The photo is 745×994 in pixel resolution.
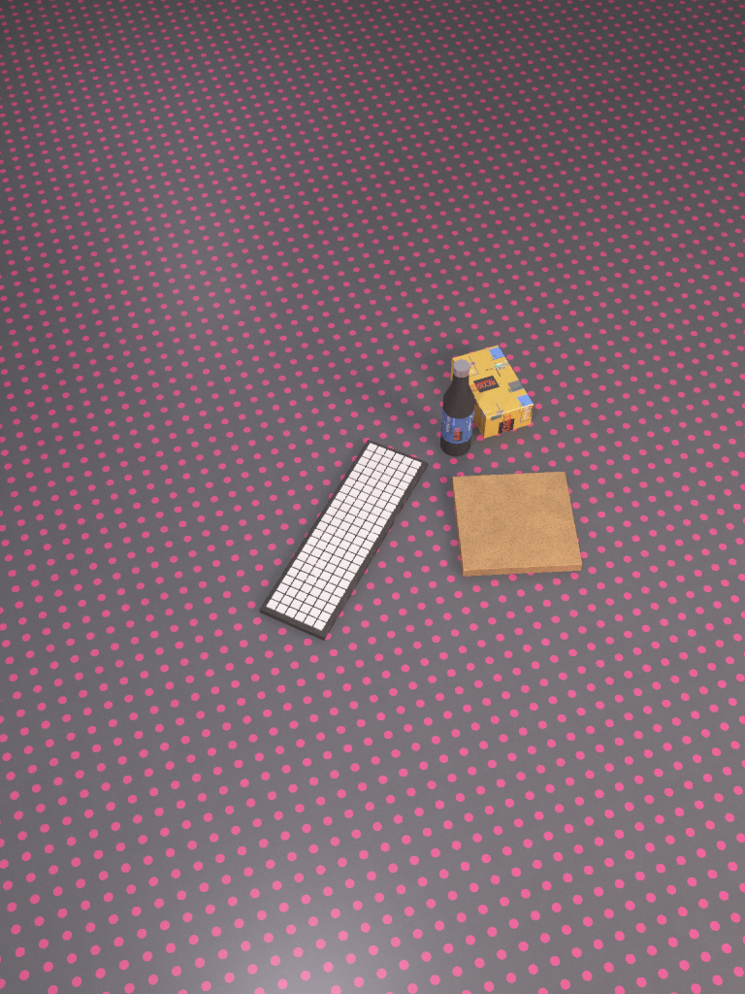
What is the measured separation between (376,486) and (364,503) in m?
0.044

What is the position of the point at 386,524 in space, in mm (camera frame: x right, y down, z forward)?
(26, 52, 2279)

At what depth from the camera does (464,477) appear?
2.334 m

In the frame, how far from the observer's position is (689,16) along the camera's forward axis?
327.8 centimetres

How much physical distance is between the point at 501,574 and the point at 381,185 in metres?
1.106

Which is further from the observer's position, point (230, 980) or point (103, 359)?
point (103, 359)

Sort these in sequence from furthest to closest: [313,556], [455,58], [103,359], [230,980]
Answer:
1. [455,58]
2. [103,359]
3. [313,556]
4. [230,980]

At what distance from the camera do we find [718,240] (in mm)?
2756

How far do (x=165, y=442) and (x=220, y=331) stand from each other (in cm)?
31.4

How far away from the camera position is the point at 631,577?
2225 millimetres

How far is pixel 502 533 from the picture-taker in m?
2.257

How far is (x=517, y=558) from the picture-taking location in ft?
7.295

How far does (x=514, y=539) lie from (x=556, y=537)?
77mm

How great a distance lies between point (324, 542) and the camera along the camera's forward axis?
2252mm

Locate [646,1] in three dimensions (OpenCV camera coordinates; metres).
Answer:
(0.747, -1.349, 3.320)

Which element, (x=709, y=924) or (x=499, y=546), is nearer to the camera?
(x=709, y=924)

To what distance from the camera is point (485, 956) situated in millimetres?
1828

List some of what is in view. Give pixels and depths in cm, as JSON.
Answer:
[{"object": "box", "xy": [515, 524], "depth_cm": 226.8}, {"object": "keyboard", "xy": [343, 540], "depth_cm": 225.9}]
